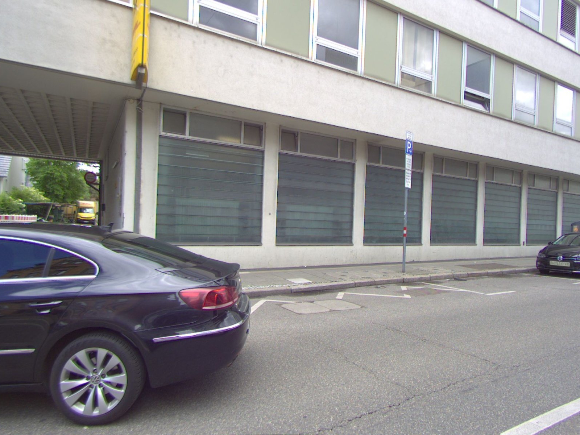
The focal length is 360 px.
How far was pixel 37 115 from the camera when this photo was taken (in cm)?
1060

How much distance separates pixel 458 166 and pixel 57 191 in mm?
40927

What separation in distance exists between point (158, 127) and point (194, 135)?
3.02 ft

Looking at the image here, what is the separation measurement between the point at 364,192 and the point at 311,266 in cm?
353

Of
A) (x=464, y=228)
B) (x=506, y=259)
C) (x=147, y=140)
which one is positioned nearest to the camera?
(x=147, y=140)

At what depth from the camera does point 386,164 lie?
12.9 m

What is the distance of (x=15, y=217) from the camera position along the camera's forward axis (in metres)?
24.8

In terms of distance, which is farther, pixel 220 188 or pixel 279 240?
pixel 279 240

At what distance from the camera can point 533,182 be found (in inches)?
704

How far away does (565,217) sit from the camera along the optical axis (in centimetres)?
1969

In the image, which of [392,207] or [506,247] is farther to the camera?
[506,247]

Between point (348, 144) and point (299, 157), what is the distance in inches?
86.7

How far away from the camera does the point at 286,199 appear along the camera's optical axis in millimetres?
10772

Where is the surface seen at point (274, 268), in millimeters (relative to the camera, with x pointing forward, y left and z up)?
(9751, 419, -1344)

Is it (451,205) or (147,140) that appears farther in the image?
(451,205)

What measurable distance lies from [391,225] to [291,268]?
15.5 ft

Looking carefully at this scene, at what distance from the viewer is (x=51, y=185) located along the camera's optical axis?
3946 centimetres

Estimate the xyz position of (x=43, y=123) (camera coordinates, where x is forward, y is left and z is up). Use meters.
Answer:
(11.49, 8.06, 2.95)

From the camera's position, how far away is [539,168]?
17564 millimetres

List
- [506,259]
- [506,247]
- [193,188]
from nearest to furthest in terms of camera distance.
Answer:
[193,188], [506,259], [506,247]

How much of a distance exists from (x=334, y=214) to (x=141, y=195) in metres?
6.01

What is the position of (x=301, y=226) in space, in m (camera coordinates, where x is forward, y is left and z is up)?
(11.23, -0.35, -0.27)

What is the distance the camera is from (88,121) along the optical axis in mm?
11264
